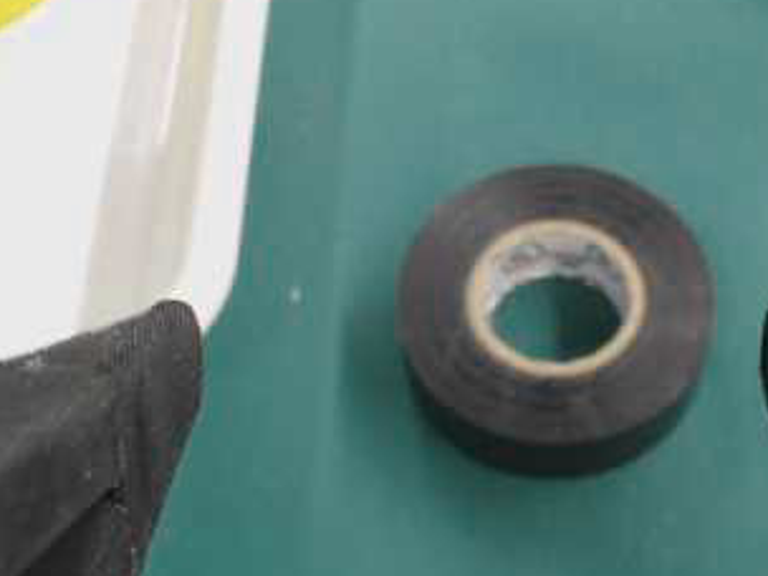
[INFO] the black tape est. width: 6.5 cm
